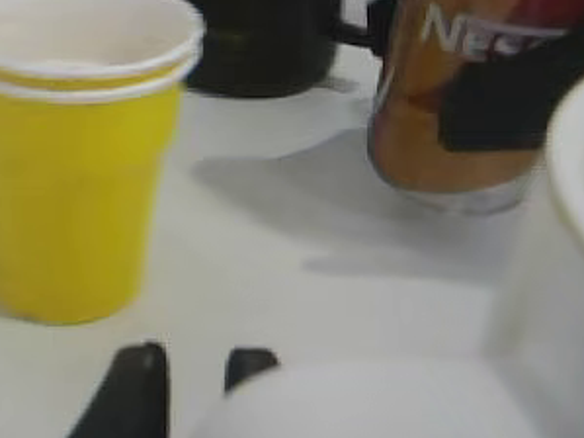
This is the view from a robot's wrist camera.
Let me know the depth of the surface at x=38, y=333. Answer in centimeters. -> 26.5 centimetres.
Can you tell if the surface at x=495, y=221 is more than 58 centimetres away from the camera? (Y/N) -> N.
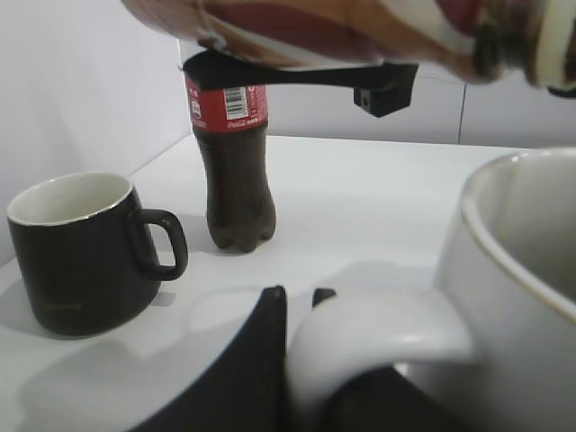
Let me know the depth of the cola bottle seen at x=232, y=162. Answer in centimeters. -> 34.9 centimetres.
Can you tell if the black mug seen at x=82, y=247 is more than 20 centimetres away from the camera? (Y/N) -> Y.
